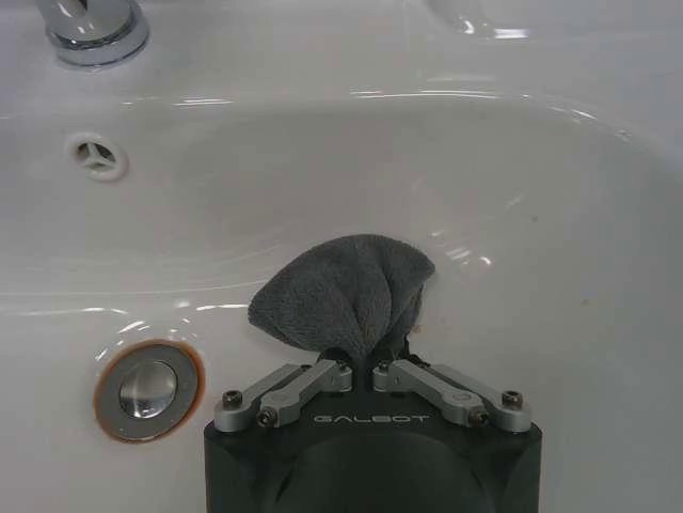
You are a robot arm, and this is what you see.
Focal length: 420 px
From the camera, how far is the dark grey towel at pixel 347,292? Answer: I'd estimate 18.5 cm.
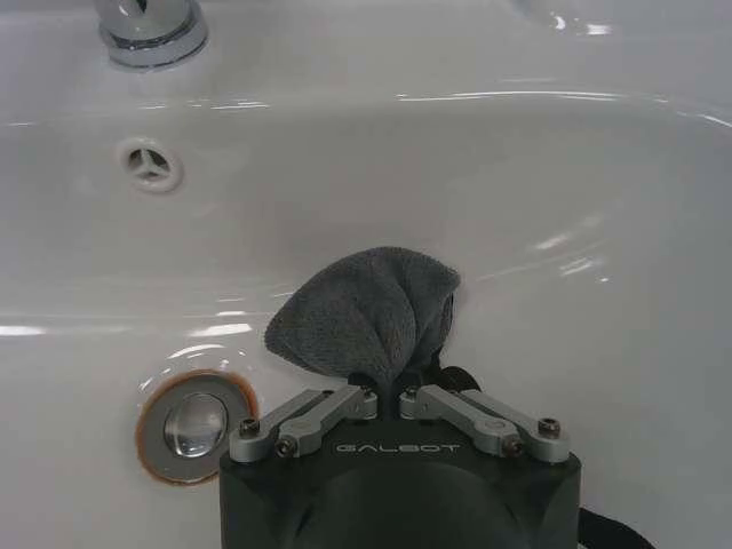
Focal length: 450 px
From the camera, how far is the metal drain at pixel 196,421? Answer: I'd estimate 24.8 cm.
